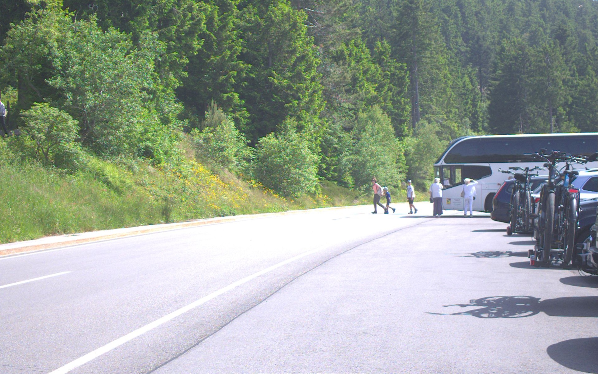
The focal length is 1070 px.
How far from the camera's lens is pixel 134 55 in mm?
51729

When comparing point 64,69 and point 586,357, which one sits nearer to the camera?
point 586,357

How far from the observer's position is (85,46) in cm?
4400

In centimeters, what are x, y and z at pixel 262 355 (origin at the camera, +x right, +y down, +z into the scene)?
(-29, 142, 883)

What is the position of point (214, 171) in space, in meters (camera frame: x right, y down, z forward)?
(-4.32, -0.59, 55.57)

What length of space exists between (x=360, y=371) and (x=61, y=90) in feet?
125

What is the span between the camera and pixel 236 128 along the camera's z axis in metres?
61.8

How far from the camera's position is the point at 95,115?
146 ft

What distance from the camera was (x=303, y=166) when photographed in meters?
64.3

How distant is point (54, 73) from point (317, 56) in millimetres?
32388

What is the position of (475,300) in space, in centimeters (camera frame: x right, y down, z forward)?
(206, 134, 1234)

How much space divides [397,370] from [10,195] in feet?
83.8

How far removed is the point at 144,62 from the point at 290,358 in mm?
37215

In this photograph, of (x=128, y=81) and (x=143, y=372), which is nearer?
(x=143, y=372)

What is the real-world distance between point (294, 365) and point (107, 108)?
118ft

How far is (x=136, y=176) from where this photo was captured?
42731 millimetres

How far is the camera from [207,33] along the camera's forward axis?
64.4 metres

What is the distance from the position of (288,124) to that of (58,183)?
3626cm

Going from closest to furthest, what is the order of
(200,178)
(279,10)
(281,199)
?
(200,178)
(281,199)
(279,10)

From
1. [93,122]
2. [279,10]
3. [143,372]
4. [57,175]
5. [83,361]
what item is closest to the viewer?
[143,372]

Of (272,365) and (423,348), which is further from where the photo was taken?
(423,348)

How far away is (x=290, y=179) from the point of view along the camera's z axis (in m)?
65.5

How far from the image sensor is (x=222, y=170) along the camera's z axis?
56968 millimetres
